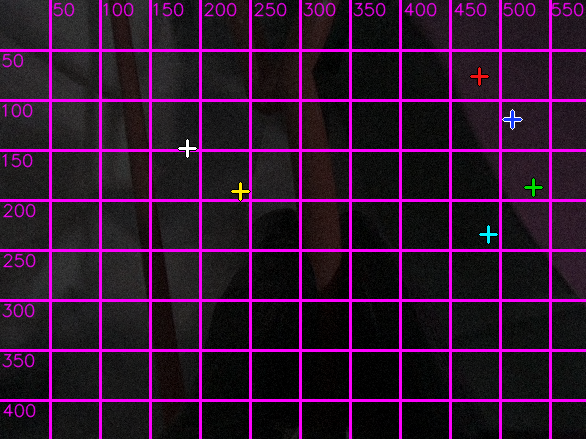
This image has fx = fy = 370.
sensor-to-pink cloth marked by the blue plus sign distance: 48.2 centimeters.
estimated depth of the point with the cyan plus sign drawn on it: 50.2 centimeters.
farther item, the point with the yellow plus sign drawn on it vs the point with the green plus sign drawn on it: The point with the yellow plus sign drawn on it.
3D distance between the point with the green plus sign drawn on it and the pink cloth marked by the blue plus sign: 9.9 centimeters.
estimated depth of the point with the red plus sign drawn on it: 49.9 centimeters.
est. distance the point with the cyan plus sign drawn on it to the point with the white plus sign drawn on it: 65.4 centimeters.
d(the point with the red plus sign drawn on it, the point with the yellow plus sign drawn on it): 52.4 centimeters.
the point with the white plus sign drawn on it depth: 86.1 centimeters.
